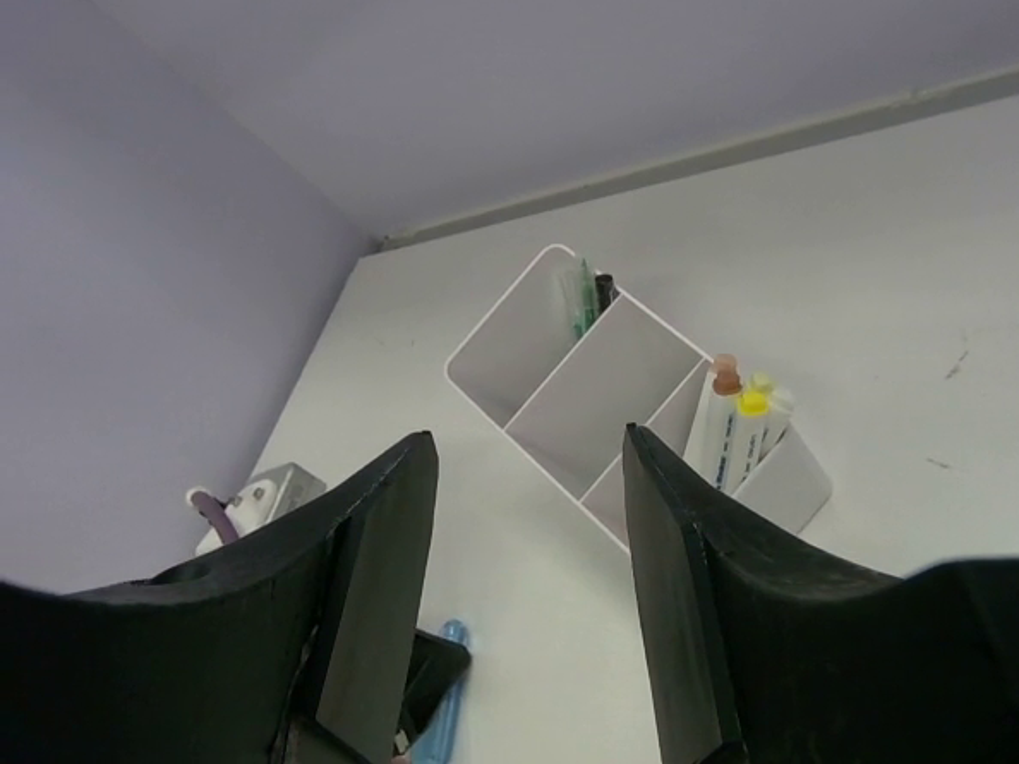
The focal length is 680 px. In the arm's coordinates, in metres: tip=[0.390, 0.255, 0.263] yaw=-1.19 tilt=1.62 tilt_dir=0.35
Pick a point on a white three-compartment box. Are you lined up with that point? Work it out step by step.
White three-compartment box: at (561, 397)
Going straight down, the gripper lands at: (858, 709)
Error right in the picture ≈ -0.078 m
Error up in the picture ≈ 0.140 m
Picture right, in the arm's axes = (cos(yaw), sin(yaw)) = (cos(-1.19), sin(-1.19)) = (0.372, -0.928)
Picture up, in the arm's axes = (-sin(yaw), cos(yaw)) = (0.928, 0.372)
Move = error right × picture right + error up × picture up = -0.078 × (0.372, -0.928) + 0.140 × (0.928, 0.372) = (0.101, 0.124) m
Target = tip + move = (0.390, 0.255) + (0.101, 0.124) = (0.491, 0.379) m
Distance to move = √(0.101² + 0.124²) = 0.160 m
Lined up (within 0.02 m)? 0.160 ≥ 0.02, so no
